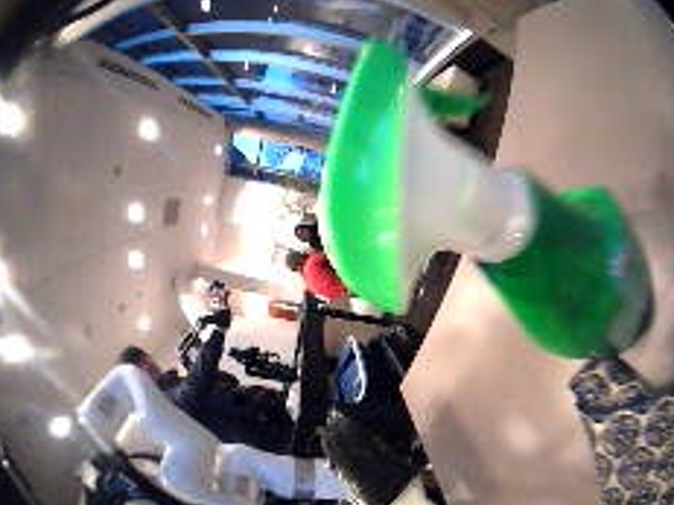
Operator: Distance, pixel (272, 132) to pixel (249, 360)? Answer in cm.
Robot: 539.2
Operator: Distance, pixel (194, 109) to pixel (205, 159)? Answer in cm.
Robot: 128.2
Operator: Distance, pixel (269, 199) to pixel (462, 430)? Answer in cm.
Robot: 623.7
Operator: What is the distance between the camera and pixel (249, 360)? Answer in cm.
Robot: 113.7
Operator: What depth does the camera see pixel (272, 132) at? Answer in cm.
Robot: 506.3
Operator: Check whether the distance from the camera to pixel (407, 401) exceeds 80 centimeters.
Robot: no
